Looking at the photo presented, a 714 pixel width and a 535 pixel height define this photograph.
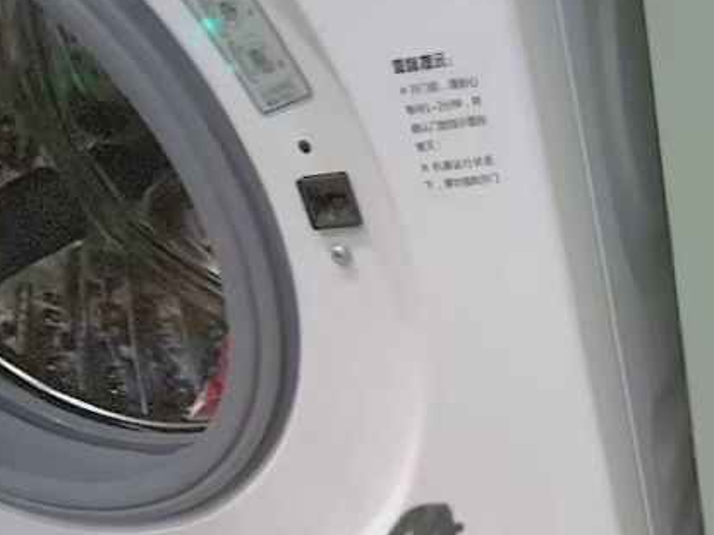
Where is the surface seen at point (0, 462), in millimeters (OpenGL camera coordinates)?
(-202, -117, -556)

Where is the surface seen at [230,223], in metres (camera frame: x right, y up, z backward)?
(-0.051, 0.017, -0.397)

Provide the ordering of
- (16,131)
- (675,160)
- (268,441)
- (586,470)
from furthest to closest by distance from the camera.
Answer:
(16,131) → (268,441) → (586,470) → (675,160)

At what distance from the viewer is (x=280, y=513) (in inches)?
18.98

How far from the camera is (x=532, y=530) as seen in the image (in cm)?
38.9

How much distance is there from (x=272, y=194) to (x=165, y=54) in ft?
0.211

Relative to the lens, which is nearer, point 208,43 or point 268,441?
point 208,43

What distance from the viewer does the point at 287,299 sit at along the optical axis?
415 millimetres

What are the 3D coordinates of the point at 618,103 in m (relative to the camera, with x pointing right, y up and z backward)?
(0.093, 0.060, -0.303)

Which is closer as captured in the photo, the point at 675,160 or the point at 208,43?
the point at 675,160

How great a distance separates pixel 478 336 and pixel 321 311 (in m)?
0.082

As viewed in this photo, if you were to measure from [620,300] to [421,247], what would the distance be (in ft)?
0.271

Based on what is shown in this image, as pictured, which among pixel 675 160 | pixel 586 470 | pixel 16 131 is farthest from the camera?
pixel 16 131

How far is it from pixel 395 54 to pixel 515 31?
0.143ft

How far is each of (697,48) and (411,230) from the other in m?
0.127

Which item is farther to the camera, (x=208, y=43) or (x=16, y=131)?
(x=16, y=131)

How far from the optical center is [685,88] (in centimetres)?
28.0

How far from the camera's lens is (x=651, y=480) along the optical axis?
0.368 metres

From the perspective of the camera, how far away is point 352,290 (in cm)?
39.0

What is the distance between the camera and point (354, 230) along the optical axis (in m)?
0.374

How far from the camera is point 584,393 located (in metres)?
0.344

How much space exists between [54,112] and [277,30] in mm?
528

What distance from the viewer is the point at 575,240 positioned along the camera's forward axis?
12.59 inches
